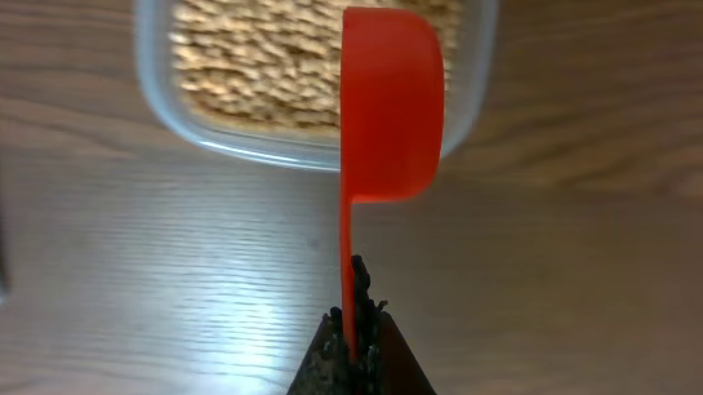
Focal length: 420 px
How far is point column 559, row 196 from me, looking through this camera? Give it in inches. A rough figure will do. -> 11 in from the camera.
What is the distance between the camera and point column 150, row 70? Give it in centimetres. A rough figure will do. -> Maybe 19 cm.
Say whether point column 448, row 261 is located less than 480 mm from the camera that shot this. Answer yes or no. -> Yes
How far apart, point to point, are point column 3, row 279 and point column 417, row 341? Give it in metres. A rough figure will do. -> Close to 0.30 m.
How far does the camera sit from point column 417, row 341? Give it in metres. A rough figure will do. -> Roughly 0.32 m from the viewpoint.
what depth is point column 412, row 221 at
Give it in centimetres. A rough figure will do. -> Maybe 29 cm.
